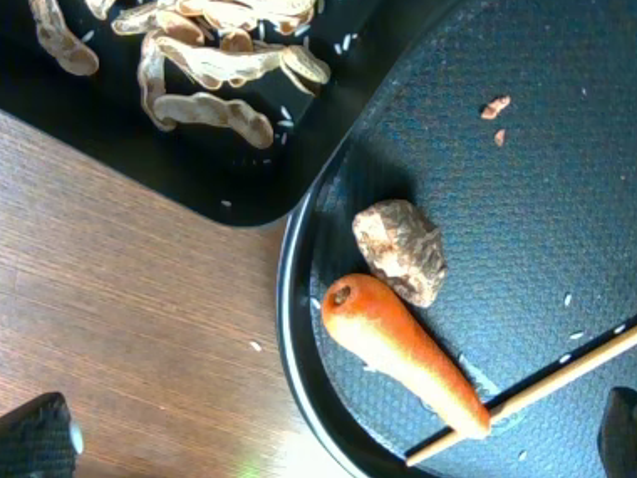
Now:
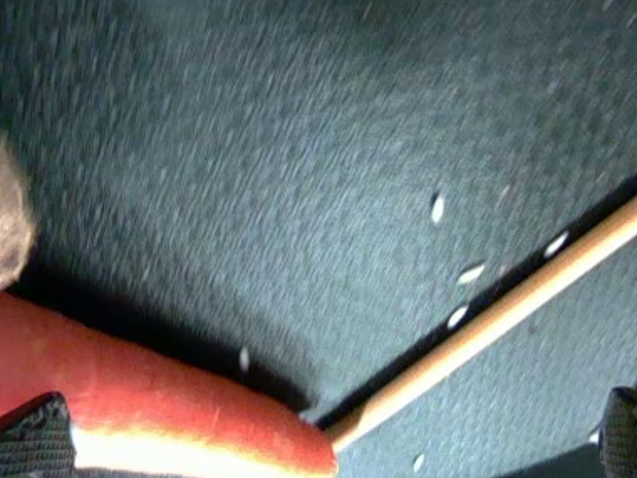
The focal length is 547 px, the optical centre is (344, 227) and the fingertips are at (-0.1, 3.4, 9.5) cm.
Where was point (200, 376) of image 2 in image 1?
[448, 359]
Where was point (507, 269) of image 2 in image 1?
[593, 337]
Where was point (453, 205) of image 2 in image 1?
[574, 299]
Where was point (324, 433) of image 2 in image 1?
[487, 410]
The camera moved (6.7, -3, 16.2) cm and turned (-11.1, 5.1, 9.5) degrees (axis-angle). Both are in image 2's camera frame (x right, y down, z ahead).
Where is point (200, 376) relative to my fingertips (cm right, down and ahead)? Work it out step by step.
Same point in image 1: (448, 359)
Lens distortion: small
With the camera's turn undone = (448, 359) rotated by (11.1, -5.1, -9.5) degrees = (407, 236)
Disparity in x = 407 − 200 = 207 px
Pixels from centre = 407 − 344 = 63 px
Depth = (focal length × move right − pixels from centre × move ahead) ÷ disparity = (547 × 6.7 − 63 × 16.2) ÷ 207 = (3664.9 − 1020.6) ÷ 207 = 2644.3 ÷ 207 = 12.8 cm
Right of the camera = (x − centre x) × depth ÷ focal length = (200 − 344) × 12.8 ÷ 547 = -3.4 cm
Down from the camera = (y − centre y) × depth ÷ focal length = (376 − 227) × 12.8 ÷ 547 = 3.5 cm
From the fingertips = (right, down, depth) − fingertips = (-3.4, 3.5, 12.8) − (-0.1, 3.4, 9.5) = (-3.3, 0.1, 3.3) cm
Between the fingers? no
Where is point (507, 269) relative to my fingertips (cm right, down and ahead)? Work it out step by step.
Same point in image 1: (593, 337)
Lens distortion: small
With the camera's turn undone = (593, 337) rotated by (11.1, -5.1, -9.5) degrees = (539, 192)
Disparity in y = 192 − 269 = -77 px
Pixels from centre = 192 − 227 = -35 px
Depth = (focal length × move down − pixels from centre × move ahead) ÷ disparity = (547 × (-3) − (-35) × 16.2) ÷ (-77) = (-1641 − (-567)) ÷ (-77) = -1074 ÷ (-77) = 13.9 cm
Right of the camera = (x − centre x) × depth ÷ focal length = (507 − 344) × 13.9 ÷ 547 = 4.1 cm
Down from the camera = (y − centre y) × depth ÷ focal length = (269 − 227) × 13.9 ÷ 547 = 1.1 cm
From the fingertips = (right, down, depth) − fingertips = (4.1, 1.1, 13.9) − (-0.1, 3.4, 9.5) = (4.2, -2.3, 4.4) cm
Between the fingers? no
